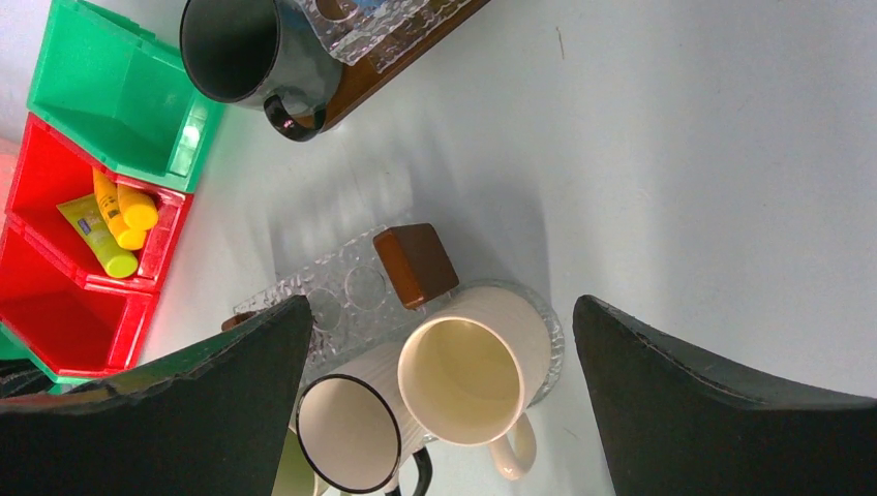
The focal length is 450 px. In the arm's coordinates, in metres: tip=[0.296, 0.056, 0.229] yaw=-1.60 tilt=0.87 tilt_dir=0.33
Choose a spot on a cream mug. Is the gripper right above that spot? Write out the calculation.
Cream mug: at (476, 351)
Going straight down, the gripper lands at: (550, 247)
Gap right in the picture ≈ -0.060 m
Gap up in the picture ≈ -0.091 m
Picture right, in the arm's axes = (cos(yaw), sin(yaw)) = (cos(-1.60), sin(-1.60)) = (-0.029, -1.000)
Picture up, in the arm's axes = (-sin(yaw), cos(yaw)) = (1.000, -0.029)
Move = gap right · picture right + gap up · picture up = -0.060 · (-0.029, -1.000) + (-0.091) · (1.000, -0.029) = (-0.089, 0.063) m
Target = tip + move = (0.296, 0.056) + (-0.089, 0.063) = (0.207, 0.119) m
Length of the move = √((-0.089)² + 0.063²) = 0.109 m
Lined up (within 0.02 m)? 0.109 ≥ 0.02, so no
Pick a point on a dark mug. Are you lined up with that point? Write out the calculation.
Dark mug: at (256, 61)
Going straight down, the gripper lands at: (550, 247)
Gap right in the picture ≈ -0.236 m
Gap up in the picture ≈ 0.155 m
Picture right, in the arm's axes = (cos(yaw), sin(yaw)) = (cos(-1.60), sin(-1.60)) = (-0.029, -1.000)
Picture up, in the arm's axes = (-sin(yaw), cos(yaw)) = (1.000, -0.029)
Move = gap right · picture right + gap up · picture up = -0.236 · (-0.029, -1.000) + 0.155 · (1.000, -0.029) = (0.162, 0.232) m
Target = tip + move = (0.296, 0.056) + (0.162, 0.232) = (0.458, 0.288) m
Length of the move = √(0.162² + 0.232²) = 0.283 m
Lined up (within 0.02 m)? 0.283 ≥ 0.02, so no
